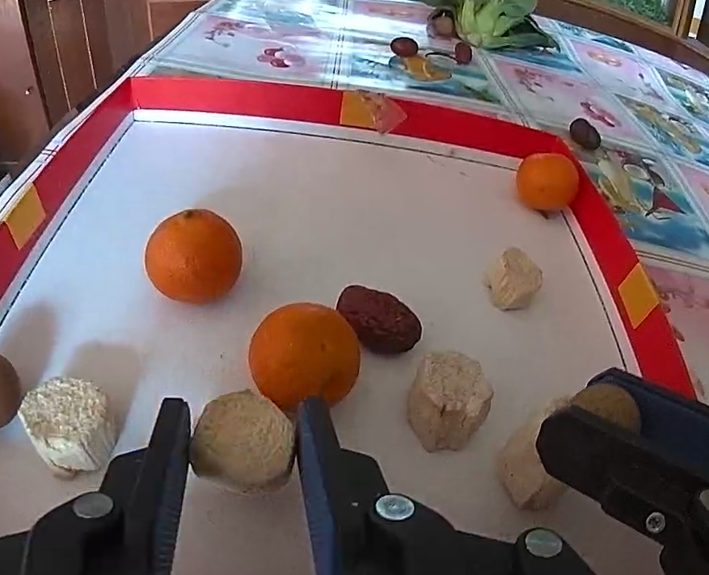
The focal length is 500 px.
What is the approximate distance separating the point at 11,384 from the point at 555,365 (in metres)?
0.192

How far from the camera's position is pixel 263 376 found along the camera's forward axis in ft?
0.440

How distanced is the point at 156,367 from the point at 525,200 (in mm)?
200

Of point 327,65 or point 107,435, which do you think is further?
point 327,65

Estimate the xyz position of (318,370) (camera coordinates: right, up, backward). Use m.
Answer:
(-0.010, -0.022, -0.134)

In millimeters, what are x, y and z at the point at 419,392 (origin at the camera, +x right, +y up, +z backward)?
(20, -31, -145)

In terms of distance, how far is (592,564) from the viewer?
0.419ft

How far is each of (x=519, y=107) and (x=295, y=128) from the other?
0.664 ft

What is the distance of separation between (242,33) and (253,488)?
419 mm

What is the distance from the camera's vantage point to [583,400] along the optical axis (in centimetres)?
11.9

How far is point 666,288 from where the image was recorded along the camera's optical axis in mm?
237

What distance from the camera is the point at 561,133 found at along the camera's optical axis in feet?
1.128

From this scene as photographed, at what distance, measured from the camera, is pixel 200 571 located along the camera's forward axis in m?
0.111

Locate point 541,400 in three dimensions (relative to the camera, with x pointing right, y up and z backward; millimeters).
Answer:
(70, -40, -170)

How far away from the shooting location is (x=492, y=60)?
45.3 cm

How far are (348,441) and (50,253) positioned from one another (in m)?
0.142

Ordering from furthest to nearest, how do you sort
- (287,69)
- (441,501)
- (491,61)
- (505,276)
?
(491,61) → (287,69) → (505,276) → (441,501)

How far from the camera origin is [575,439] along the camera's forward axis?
0.347 ft

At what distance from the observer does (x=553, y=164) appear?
24.1 cm

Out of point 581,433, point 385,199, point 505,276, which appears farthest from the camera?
point 385,199

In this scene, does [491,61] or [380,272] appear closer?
[380,272]

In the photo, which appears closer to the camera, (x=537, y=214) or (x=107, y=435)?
(x=107, y=435)

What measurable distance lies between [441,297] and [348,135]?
12.3 cm
